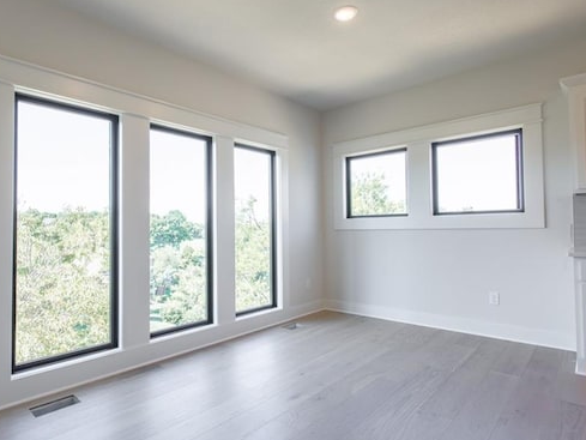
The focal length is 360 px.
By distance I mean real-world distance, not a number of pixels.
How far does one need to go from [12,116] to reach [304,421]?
2.67m

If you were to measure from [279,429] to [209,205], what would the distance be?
89.1 inches

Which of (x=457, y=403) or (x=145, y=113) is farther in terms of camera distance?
(x=145, y=113)

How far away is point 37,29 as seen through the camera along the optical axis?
2405mm

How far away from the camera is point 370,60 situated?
11.8ft

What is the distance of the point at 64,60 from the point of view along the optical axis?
253 centimetres

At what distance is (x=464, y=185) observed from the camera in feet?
13.3

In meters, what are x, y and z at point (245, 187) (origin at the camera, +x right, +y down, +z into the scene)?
(-0.56, -0.37, 4.10)

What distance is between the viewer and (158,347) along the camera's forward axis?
303 cm

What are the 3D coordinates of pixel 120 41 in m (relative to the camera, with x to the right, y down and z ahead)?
(-1.43, -1.47, 2.87)

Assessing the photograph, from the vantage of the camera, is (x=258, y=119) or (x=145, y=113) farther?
(x=258, y=119)

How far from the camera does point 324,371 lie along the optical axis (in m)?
2.83

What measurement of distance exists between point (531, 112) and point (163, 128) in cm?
348

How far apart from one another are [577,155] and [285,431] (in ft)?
9.86

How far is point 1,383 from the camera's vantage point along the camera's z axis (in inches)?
84.7

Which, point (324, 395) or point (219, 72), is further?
point (219, 72)

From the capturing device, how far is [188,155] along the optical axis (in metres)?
3.49

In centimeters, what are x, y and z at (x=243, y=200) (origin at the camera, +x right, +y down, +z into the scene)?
(-57, -22, 407)

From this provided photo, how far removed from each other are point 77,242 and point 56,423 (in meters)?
1.23

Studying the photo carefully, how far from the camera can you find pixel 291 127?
4652 millimetres

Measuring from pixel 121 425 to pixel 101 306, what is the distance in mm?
1080

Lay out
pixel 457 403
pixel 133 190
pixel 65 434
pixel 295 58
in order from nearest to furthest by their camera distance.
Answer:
1. pixel 65 434
2. pixel 457 403
3. pixel 133 190
4. pixel 295 58

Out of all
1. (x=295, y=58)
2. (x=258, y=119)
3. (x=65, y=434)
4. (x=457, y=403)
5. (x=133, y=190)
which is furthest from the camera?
(x=258, y=119)
